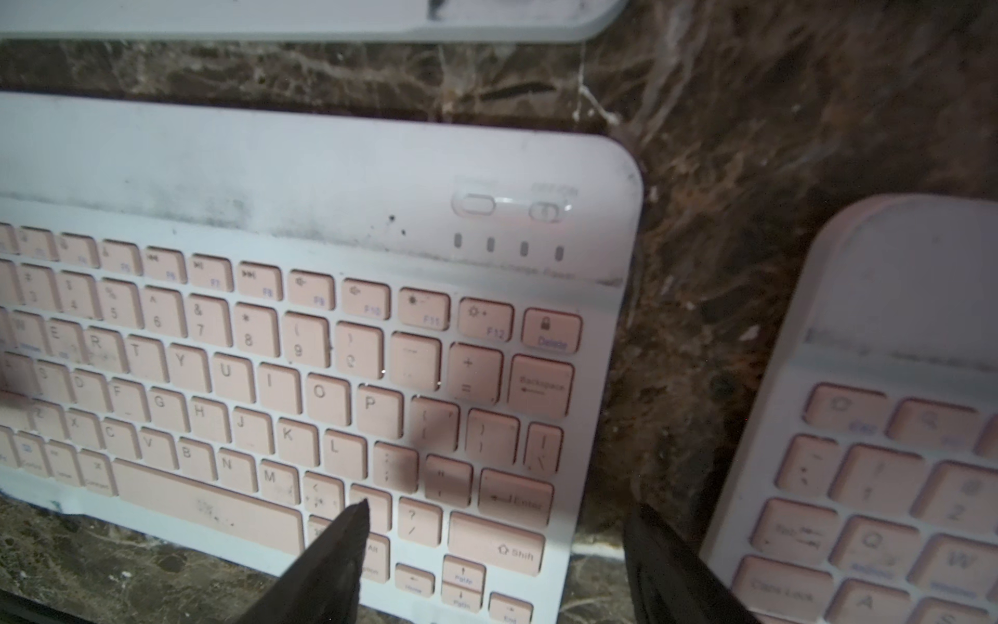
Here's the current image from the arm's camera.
- In the wrist view, how should the gripper be shifted to sit in line with the Shift key located at (486,542)? Measure in inches.
= left by 0.1 / down by 0.6
- What is the depth value of the Shift key located at (486,542)? Measure in inches.
= 4.2
